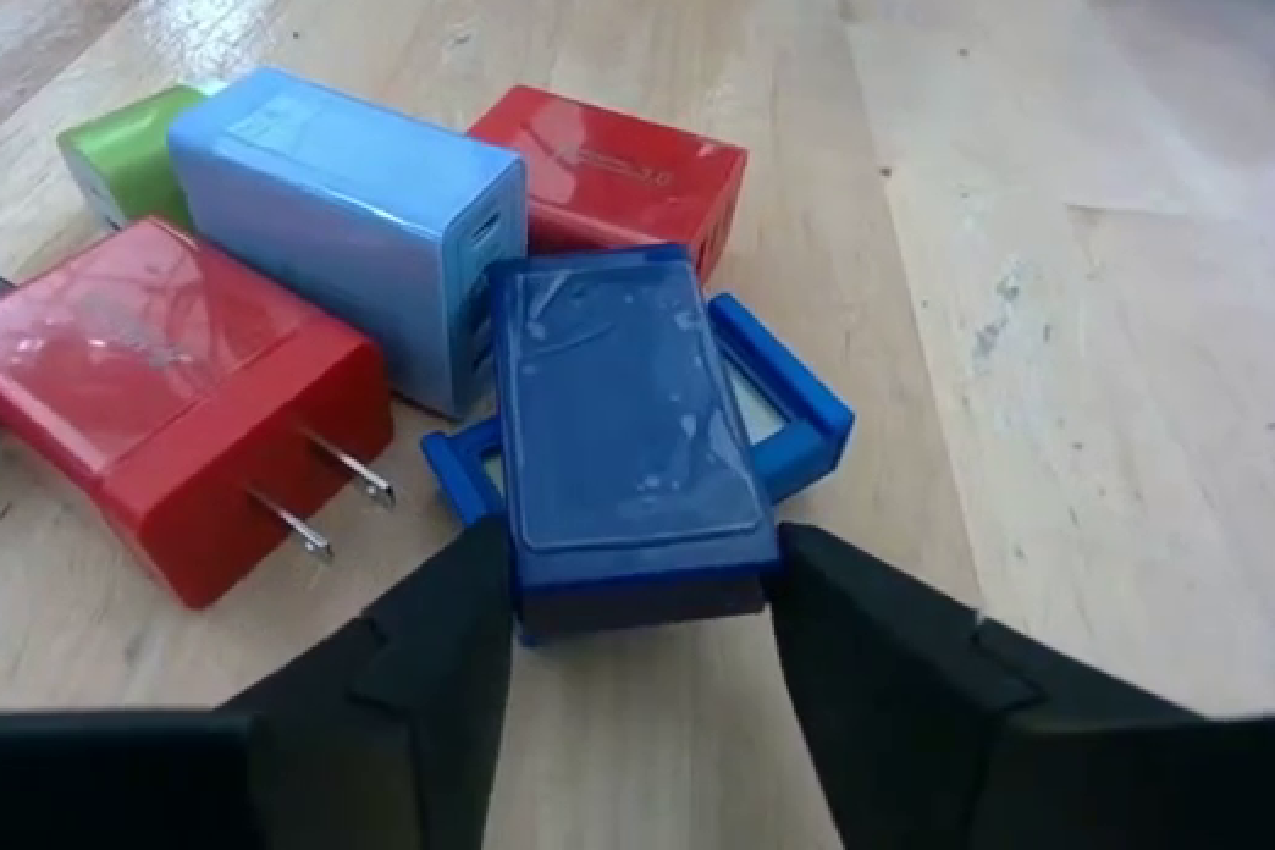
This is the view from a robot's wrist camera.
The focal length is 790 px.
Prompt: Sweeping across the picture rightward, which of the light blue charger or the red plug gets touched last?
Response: the light blue charger

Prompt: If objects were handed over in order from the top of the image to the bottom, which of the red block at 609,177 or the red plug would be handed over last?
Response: the red plug

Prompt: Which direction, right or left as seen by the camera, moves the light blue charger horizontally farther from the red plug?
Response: right

